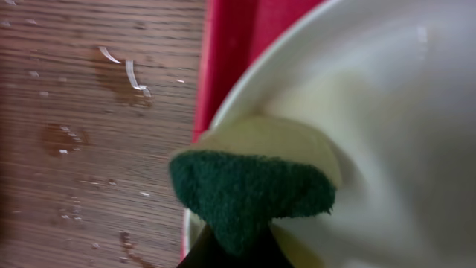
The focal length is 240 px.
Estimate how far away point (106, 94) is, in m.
0.11
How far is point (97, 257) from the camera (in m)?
0.13
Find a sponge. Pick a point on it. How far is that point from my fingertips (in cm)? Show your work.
Where the fingertips would meet: at (236, 220), depth ≈ 9.5 cm
Sponge: at (255, 176), depth ≈ 6.4 cm
Forward = object depth − fingertip depth = 6.4 − 9.5 = -3.1 cm
Right of the fingertips ≈ 0.5 cm
Down from the fingertips ≈ -2.3 cm
Straight-line distance = √(forward² + right² + down²) = √((-3.1)² + 0.5² + (-2.3)²) = 3.9 cm
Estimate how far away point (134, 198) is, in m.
0.12
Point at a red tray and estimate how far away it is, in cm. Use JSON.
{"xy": [245, 22], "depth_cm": 8.6}
